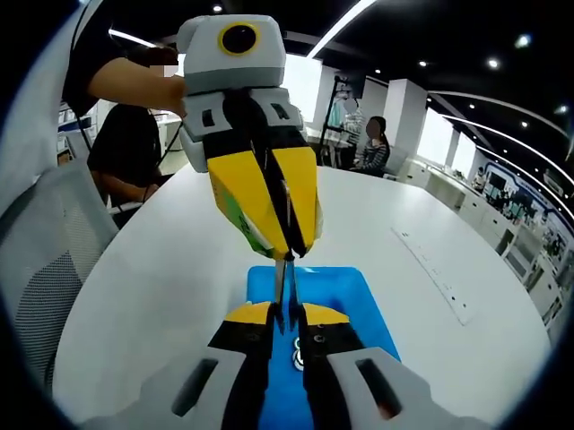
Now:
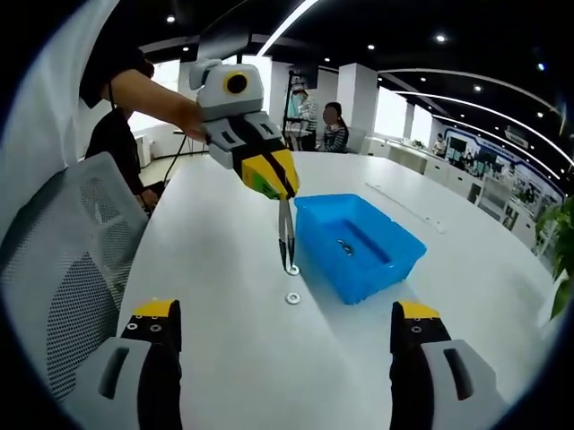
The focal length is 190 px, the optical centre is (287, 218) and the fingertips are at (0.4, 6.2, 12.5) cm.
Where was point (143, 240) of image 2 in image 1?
[97, 266]
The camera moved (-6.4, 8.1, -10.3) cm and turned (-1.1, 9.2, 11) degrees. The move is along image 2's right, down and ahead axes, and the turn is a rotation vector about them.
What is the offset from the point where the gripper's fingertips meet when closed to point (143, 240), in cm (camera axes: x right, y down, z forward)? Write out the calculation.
Match in image 1: (97, 266)
Lens distortion: too large to triangulate
Depth by eye ≈ 23.1 cm
Right of the camera ≈ -22.5 cm
Down from the camera ≈ 3.4 cm
Offset = (right, down, depth) - fingertips = (-22.5, 3.4, 23.1) - (0.4, 6.2, 12.5) = (-22.9, -2.8, 10.6) cm
Between the fingers? no
